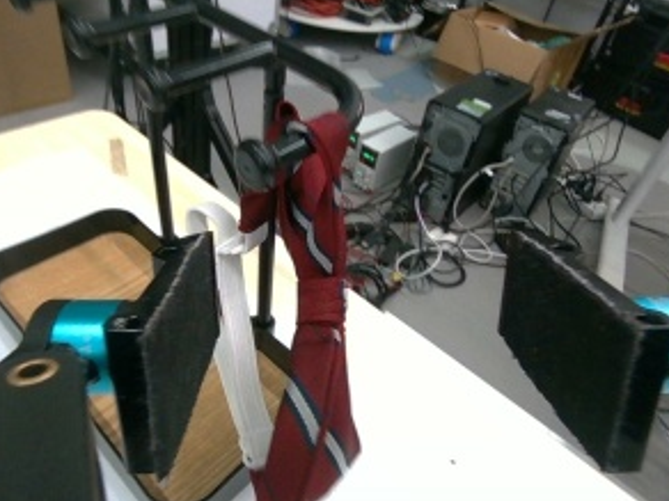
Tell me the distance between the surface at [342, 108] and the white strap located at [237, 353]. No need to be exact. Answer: 87 millimeters
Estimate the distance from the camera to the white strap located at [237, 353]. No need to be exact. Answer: 167 millimeters
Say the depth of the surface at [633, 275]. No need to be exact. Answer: 1532 millimeters
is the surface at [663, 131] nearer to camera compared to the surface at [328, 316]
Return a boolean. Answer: false
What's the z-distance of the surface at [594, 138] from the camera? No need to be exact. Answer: 2236 millimeters
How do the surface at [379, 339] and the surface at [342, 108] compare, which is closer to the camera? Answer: the surface at [342, 108]
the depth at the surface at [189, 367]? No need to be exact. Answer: 82 millimeters
